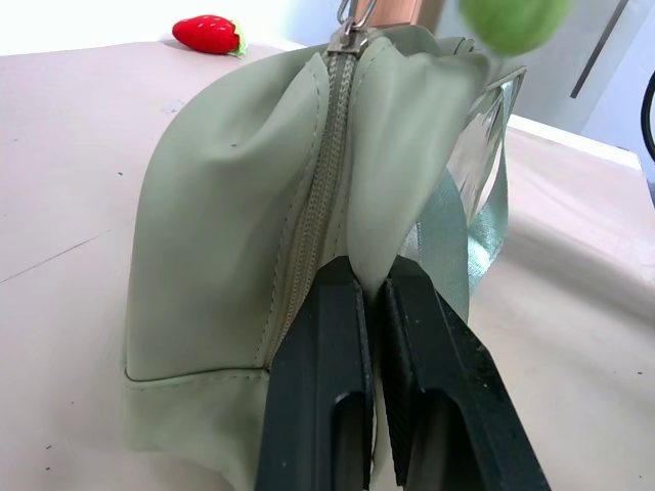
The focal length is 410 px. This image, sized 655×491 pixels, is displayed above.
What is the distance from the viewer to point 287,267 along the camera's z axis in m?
0.103

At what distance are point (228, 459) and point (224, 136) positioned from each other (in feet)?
0.289

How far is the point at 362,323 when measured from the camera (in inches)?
2.65

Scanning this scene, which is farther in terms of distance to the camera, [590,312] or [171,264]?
[590,312]

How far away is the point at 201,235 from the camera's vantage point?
9.6 centimetres

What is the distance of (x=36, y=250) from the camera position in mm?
243

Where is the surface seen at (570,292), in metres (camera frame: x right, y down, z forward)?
(0.187, 0.037, 0.310)

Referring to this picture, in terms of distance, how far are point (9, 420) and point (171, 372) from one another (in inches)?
4.35

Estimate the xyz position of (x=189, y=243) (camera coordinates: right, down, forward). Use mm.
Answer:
(-33, 0, 96)

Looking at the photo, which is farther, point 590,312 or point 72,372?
point 590,312

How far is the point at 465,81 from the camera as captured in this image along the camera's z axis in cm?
10.1

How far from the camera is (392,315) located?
6.9cm

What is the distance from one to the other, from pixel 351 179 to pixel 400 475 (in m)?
0.060

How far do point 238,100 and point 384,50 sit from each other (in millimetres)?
37

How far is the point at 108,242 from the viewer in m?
0.258

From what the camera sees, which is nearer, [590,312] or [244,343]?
[244,343]

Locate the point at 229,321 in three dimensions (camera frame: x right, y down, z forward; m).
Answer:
(-0.026, 0.020, 0.104)

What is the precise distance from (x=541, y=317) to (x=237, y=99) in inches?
10.34

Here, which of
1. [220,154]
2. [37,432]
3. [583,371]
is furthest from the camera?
[583,371]

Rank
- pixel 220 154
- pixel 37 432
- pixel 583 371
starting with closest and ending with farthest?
pixel 220 154 → pixel 37 432 → pixel 583 371

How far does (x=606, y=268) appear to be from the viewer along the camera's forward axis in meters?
0.350

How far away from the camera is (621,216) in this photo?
45.4 cm
